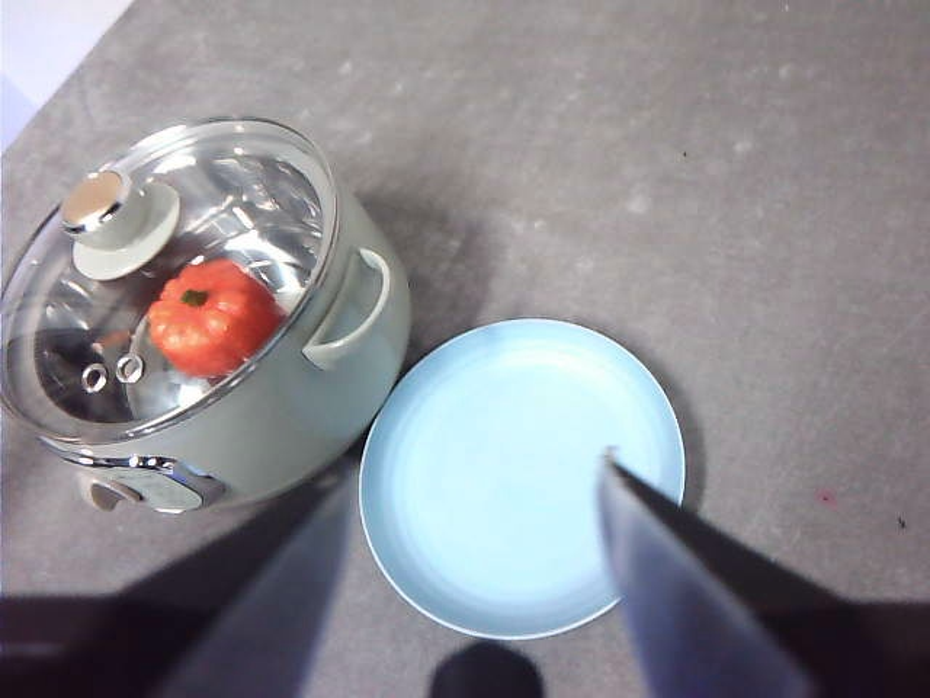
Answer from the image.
Query: Given the gripper's current pointing direction, how far ahead of the fingertips is the lid at (240,192), in cm?
Result: 36.6
Query: Estimate the left/right move needed to align the gripper with the blue plate at (486,444). Give it in cm. Use signs: + is right.
Result: +0.7
Query: Give me the in-plane correction for aiming the gripper at the lid at (240,192). Give it in cm. Positive means right and down.
Result: [-16.9, -0.5]
Query: Report the distance the blue plate at (486,444) lies ahead of the fingertips along the gripper's heading. Give it in cm.
Result: 26.1
